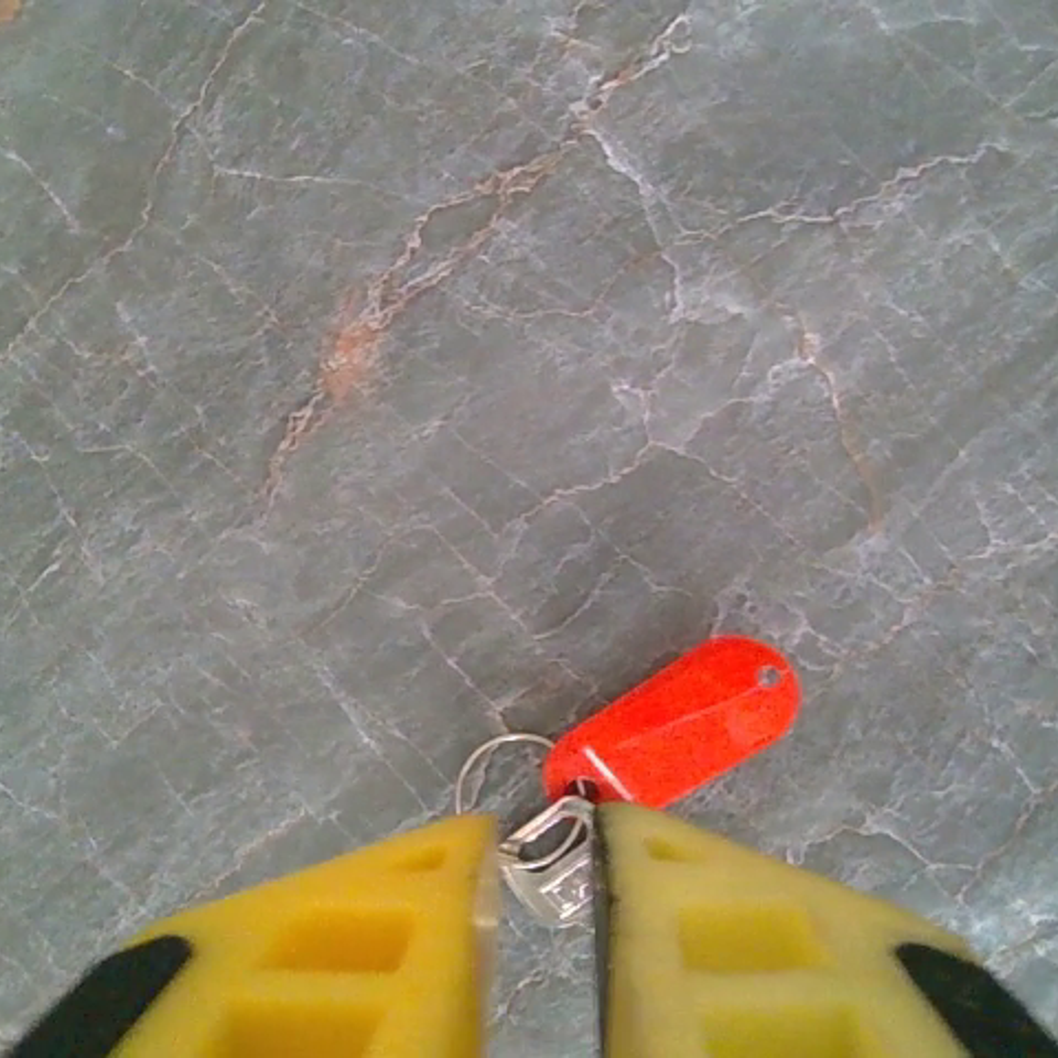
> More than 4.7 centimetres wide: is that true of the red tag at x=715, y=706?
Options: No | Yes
No
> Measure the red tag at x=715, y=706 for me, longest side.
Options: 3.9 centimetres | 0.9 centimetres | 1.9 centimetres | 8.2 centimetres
3.9 centimetres
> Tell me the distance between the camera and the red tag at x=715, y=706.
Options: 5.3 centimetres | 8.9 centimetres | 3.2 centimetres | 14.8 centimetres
14.8 centimetres
